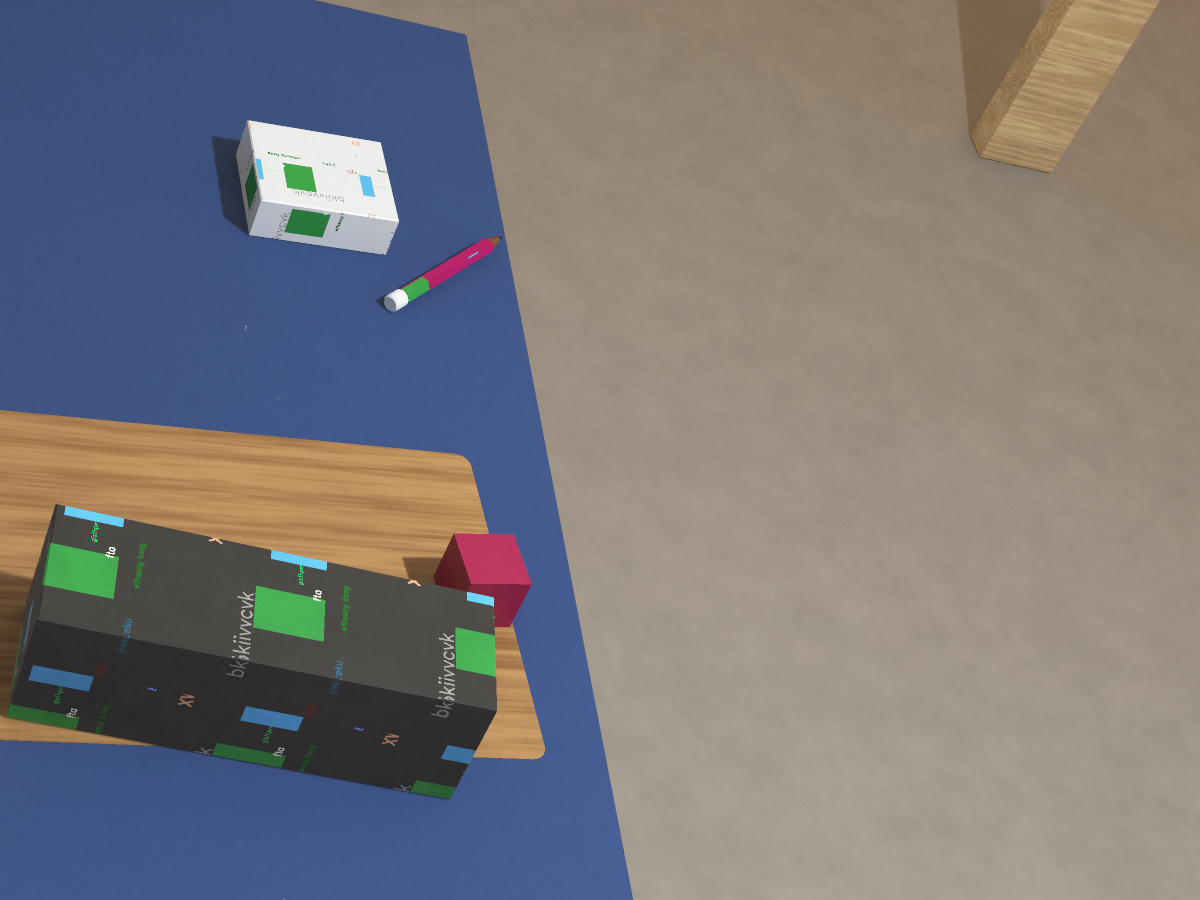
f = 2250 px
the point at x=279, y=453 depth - 1175mm.
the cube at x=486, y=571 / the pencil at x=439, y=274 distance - 256mm.
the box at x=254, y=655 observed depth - 980mm.
